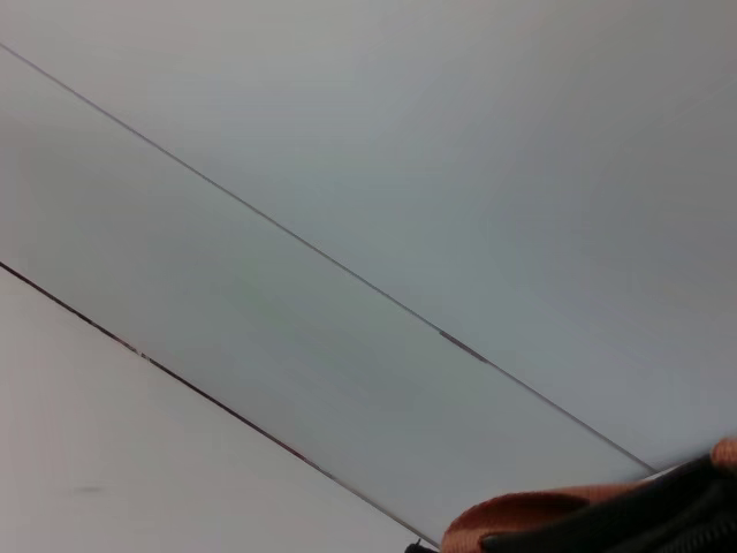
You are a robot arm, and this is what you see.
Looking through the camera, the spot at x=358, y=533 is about 0.92 m away.
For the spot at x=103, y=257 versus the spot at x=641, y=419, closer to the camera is the spot at x=641, y=419.
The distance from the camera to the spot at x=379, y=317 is 0.63 m.
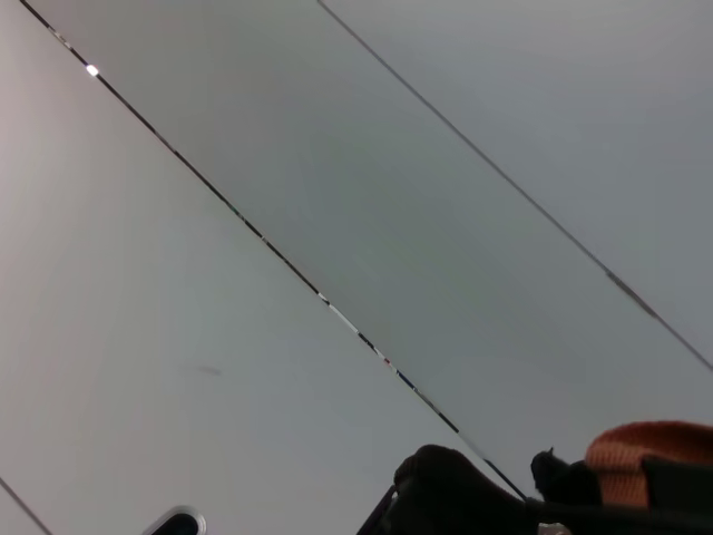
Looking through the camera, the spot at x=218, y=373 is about 0.83 m away.
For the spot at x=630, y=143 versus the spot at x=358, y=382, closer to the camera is the spot at x=630, y=143.
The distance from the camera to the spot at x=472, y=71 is 0.49 m.
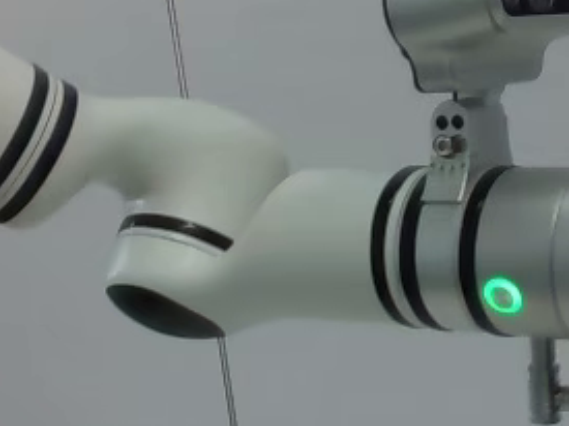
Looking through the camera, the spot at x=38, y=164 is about 0.51 m away.
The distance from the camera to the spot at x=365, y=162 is 0.86 m.
